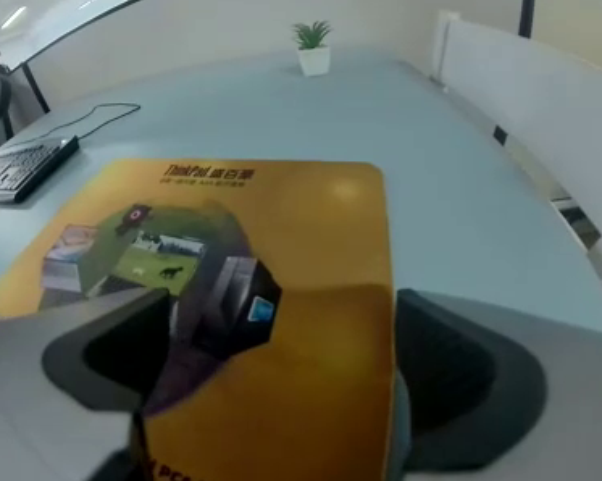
Of the two, the spot at pixel <462, 58> and the small potted plant at pixel <312, 49>, which one is farther back?
small potted plant at pixel <312, 49>

Find the difference in distance from the camera, the spot at pixel <167, 171> versus the spot at pixel <228, 234>. (Unit: mm) Just the number.
48

How distant is the small potted plant at pixel <312, 49> from the spot at pixel <179, 13> in mm? Just the number.
479

